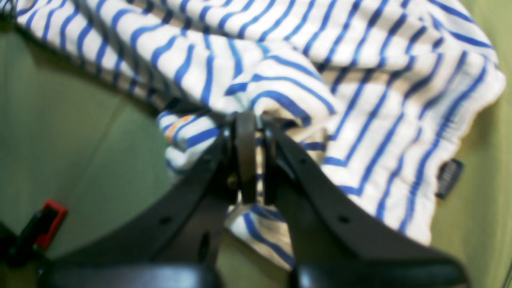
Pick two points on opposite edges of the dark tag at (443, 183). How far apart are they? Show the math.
Real size ≈ 3.6 cm
Endpoints: (437, 197), (456, 159)
Size in the image = √((456 - 437)² + (197 - 159)²) = 42 px
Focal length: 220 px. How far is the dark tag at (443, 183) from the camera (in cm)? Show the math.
Distance from the camera = focal length · real size / size in the image = 220 · 3.6 / 42 = 18.9 cm
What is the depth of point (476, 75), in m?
0.159
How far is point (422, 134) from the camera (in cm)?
17.1
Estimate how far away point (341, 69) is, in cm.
17.4
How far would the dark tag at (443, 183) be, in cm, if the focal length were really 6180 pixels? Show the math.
Distance from the camera = focal length · real size / size in the image = 6180 · 3.6 / 42 = 529.7 cm
